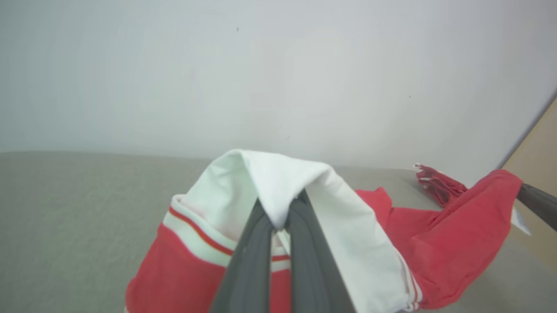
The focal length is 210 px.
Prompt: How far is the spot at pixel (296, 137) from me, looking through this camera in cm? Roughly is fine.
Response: 65 cm

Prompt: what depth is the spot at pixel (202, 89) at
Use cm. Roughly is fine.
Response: 51 cm

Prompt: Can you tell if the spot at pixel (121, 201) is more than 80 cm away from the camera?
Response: no

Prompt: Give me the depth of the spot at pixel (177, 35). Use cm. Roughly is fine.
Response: 44 cm

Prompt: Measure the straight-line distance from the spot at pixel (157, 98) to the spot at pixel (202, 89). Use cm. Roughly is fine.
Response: 10 cm

